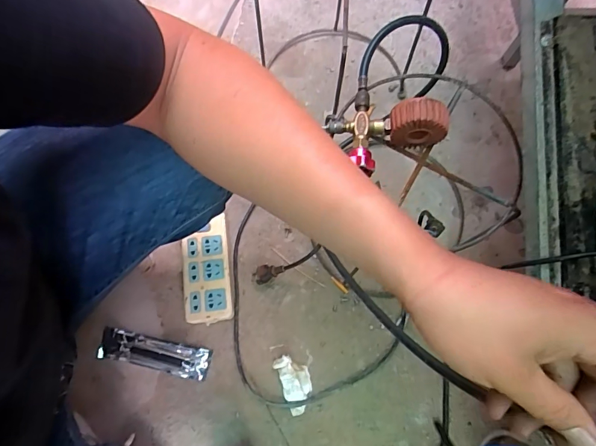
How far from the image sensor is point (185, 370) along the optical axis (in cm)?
64.1

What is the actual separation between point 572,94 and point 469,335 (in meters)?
0.299

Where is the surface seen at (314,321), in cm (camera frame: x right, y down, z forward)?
(2.8, 16.7, 67.5)

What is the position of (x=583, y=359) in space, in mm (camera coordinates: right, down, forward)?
(152, 73, 213)

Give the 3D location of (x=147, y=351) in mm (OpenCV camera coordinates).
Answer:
(-240, 206, 639)

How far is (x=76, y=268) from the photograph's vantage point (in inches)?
16.04

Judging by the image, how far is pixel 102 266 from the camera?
16.30 inches

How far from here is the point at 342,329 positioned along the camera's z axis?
67.0cm

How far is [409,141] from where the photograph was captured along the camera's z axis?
47.1cm

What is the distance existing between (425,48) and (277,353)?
0.662 metres

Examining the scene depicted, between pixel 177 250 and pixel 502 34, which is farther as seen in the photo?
pixel 502 34

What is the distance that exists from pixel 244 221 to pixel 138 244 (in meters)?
0.323

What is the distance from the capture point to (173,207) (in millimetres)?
392

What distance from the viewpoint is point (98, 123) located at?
0.269m

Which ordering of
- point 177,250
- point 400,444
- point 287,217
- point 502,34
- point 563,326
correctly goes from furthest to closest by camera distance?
point 502,34 > point 177,250 > point 400,444 > point 287,217 > point 563,326

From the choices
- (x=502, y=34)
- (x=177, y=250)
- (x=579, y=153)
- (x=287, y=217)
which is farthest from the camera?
(x=502, y=34)

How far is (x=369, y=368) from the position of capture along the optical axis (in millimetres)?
646

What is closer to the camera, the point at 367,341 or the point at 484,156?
the point at 367,341

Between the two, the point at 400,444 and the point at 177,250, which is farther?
the point at 177,250

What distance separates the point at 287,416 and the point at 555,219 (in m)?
0.471

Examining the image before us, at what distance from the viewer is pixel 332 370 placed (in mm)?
650

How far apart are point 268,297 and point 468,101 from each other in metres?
0.534
